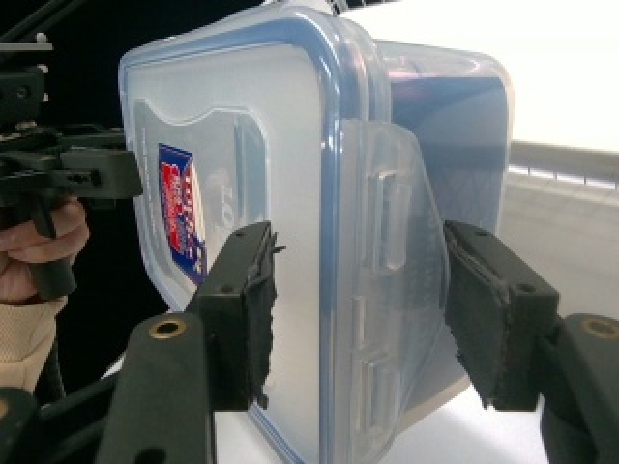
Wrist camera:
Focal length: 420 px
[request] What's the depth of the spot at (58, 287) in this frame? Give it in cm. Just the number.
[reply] 31.0
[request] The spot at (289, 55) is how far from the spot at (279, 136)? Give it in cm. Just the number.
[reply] 1.9
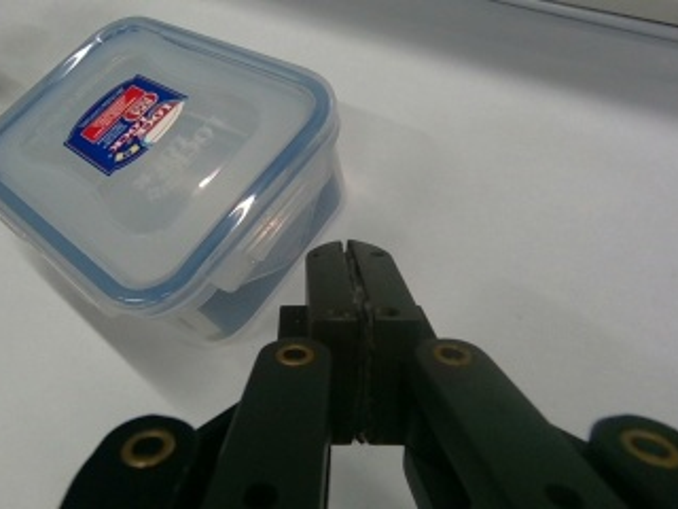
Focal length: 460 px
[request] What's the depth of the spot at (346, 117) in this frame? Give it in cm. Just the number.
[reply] 20.2
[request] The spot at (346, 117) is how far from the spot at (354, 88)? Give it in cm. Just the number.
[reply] 1.8
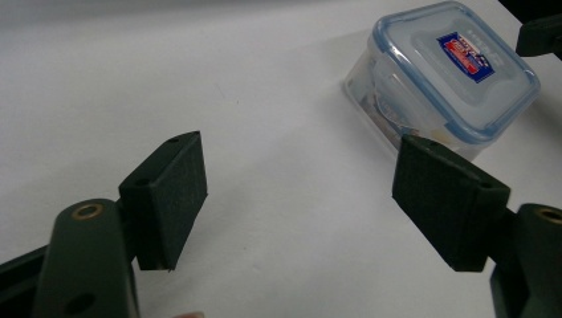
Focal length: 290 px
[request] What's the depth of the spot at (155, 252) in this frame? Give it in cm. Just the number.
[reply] 7.4
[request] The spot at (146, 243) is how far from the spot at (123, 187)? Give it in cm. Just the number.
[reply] 1.6
